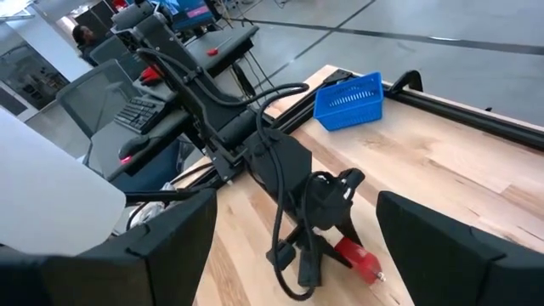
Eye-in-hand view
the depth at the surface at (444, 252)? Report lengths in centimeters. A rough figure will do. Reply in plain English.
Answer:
In camera coordinates, the surface at (444, 252) has a depth of 7 centimeters.
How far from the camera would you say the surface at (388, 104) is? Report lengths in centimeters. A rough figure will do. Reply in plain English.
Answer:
Along the camera's viewing axis, the surface at (388, 104) is 64 centimeters out.
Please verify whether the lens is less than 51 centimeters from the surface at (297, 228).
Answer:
Yes
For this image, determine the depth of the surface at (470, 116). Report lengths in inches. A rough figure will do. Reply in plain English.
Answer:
The surface at (470, 116) appears at a camera distance of 20 inches.
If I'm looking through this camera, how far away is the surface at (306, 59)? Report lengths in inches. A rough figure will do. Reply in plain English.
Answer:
Seen from the camera, the surface at (306, 59) lies at a depth of 120 inches.
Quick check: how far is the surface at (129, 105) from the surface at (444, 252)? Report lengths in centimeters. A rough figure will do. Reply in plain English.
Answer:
The real-world distance between the surface at (129, 105) and the surface at (444, 252) is approximately 147 centimeters.
